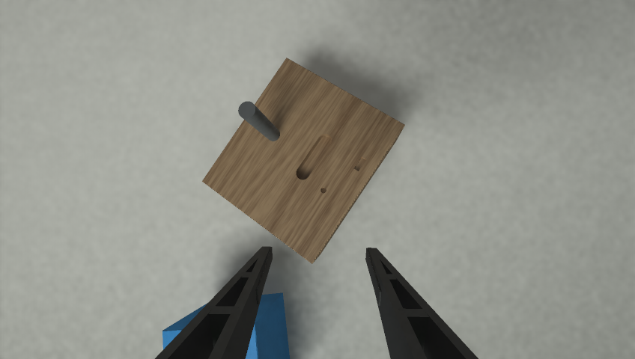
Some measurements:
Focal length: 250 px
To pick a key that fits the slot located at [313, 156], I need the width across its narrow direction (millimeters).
11
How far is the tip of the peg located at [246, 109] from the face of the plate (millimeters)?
53
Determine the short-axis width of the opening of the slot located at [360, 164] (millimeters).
4
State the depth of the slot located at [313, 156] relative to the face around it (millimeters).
9
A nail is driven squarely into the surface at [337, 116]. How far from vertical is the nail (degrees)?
0
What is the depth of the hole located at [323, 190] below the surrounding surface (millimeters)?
3
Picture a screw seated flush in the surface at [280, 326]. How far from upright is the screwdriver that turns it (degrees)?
90
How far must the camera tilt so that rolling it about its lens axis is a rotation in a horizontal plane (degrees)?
11
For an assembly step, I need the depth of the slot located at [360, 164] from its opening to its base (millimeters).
3
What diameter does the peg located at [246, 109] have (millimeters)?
12
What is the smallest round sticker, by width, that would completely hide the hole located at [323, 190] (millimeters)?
5
